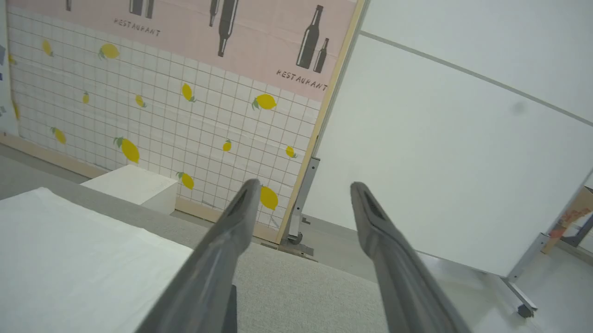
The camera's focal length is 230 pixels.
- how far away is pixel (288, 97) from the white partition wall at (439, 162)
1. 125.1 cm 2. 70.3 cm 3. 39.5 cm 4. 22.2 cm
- 2
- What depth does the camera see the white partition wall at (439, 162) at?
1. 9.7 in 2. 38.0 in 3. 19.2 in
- 2
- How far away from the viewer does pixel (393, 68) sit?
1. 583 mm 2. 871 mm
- 2
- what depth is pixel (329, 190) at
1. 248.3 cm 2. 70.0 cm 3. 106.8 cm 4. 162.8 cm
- 3
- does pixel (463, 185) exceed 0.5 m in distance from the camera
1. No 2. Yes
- 2
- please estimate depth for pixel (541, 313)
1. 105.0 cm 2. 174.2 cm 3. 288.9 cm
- 1
